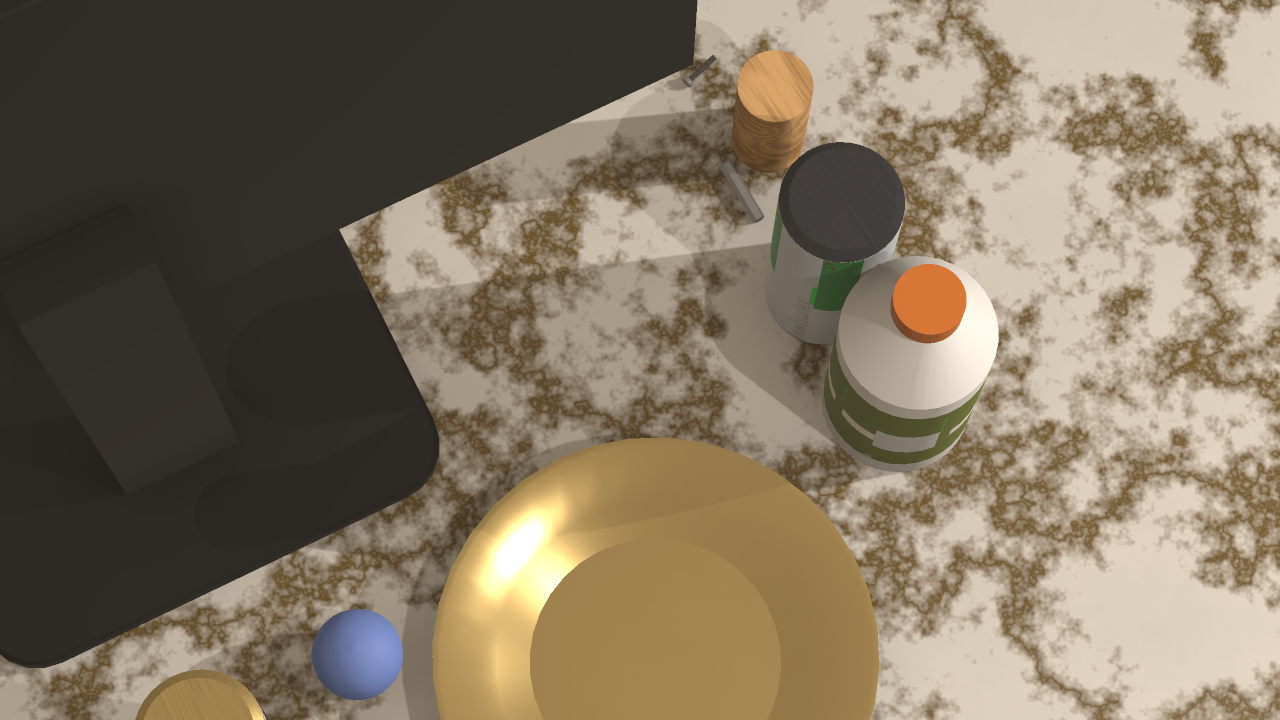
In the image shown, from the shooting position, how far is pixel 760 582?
1404 mm

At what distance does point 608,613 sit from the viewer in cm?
140.1

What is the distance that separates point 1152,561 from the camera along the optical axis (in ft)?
4.636

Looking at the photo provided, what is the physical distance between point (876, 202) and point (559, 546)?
21.9 centimetres

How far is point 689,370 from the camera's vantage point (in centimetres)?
143.5

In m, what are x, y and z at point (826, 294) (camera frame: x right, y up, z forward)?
(0.080, 0.028, 1.359)

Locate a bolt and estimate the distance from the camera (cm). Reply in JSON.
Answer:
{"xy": [698, 72], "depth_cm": 147.0}

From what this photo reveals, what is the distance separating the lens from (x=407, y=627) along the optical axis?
4.601ft

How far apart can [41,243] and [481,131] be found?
0.201 meters

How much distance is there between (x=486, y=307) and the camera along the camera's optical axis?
144.3 centimetres

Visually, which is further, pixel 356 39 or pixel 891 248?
pixel 891 248

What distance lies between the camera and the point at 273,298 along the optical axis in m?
1.432

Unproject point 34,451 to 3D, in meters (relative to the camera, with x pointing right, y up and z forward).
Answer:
(-0.271, -0.041, 1.412)

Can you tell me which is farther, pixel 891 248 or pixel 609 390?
pixel 609 390

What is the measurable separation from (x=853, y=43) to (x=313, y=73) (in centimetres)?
41.0

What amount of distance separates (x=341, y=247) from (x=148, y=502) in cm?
14.5

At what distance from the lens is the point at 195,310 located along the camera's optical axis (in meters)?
1.431

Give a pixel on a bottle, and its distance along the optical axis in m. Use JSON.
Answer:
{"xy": [908, 362], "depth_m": 1.301}

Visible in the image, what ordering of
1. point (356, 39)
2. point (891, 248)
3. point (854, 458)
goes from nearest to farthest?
point (356, 39) → point (891, 248) → point (854, 458)
